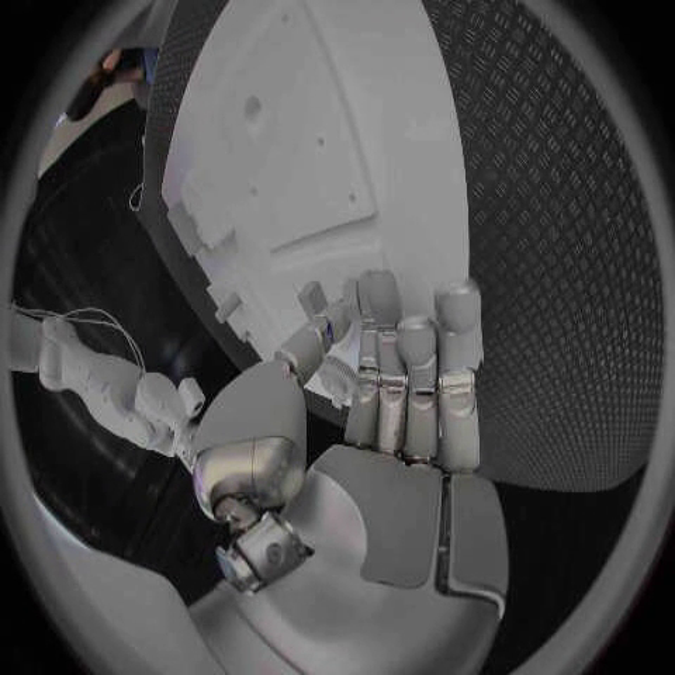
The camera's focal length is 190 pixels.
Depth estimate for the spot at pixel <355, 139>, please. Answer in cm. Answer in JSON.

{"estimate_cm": 7.7}

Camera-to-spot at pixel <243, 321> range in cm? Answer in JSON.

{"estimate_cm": 27.5}

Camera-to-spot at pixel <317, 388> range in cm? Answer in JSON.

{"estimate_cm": 33.1}

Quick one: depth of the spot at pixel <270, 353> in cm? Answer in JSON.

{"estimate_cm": 32.6}

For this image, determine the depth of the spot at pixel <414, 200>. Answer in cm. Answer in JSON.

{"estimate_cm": 8.8}

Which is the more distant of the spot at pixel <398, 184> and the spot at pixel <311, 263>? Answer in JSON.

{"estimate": "spot at pixel <311, 263>"}

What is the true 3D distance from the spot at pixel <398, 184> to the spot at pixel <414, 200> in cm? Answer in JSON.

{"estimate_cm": 1.1}

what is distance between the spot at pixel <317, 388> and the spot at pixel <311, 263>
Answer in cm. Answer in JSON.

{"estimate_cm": 22.6}

